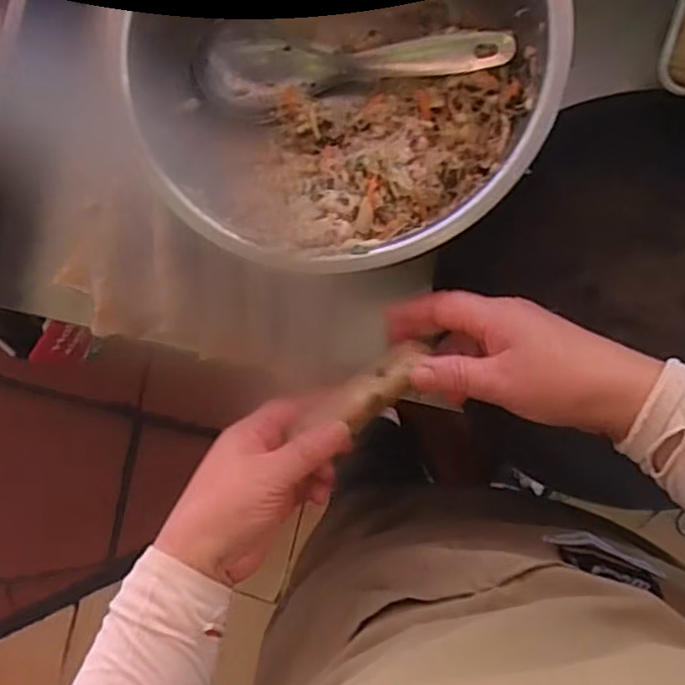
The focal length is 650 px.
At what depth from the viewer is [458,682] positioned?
208 millimetres

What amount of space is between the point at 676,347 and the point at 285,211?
279 mm

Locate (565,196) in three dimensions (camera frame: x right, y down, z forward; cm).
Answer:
(15.8, -10.4, 46.4)

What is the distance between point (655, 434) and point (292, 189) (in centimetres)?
27.9

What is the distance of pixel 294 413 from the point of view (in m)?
0.419

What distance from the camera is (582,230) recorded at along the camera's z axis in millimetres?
458

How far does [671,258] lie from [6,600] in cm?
144.7

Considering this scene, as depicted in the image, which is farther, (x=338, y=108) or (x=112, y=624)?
(x=338, y=108)

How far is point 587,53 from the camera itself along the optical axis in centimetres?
45.6

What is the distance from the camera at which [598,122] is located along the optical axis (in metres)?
0.462

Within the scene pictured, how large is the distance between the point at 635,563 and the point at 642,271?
0.195 meters

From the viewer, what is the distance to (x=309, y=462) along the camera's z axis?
0.385 m

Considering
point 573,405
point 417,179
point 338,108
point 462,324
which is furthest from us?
point 338,108

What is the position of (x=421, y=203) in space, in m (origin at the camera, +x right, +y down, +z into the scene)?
(0.053, -0.093, 0.437)

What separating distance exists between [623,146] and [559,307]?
12.5 cm

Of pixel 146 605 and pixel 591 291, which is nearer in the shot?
pixel 146 605

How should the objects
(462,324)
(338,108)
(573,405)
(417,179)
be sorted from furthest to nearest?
(338,108) → (417,179) → (462,324) → (573,405)

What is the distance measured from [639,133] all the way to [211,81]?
30.9cm

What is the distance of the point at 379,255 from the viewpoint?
39.2 cm

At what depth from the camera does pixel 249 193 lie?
471 millimetres

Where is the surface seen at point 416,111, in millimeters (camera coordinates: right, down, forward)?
(54, -167, 470)

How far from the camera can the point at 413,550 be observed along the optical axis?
0.406m

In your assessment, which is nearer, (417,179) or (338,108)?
(417,179)
